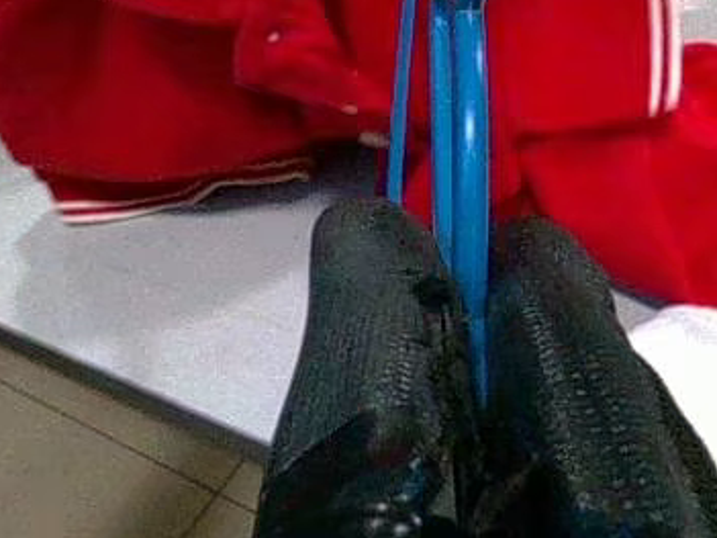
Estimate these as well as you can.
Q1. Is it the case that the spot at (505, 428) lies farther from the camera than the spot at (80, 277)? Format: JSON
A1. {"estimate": false}

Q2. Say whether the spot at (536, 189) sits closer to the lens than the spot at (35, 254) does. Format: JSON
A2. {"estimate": true}

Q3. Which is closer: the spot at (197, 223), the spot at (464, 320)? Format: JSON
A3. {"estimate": "spot at (464, 320)"}

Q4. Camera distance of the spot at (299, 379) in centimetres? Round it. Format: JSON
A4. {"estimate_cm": 7}

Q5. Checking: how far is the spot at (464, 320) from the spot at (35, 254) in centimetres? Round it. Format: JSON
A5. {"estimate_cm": 27}

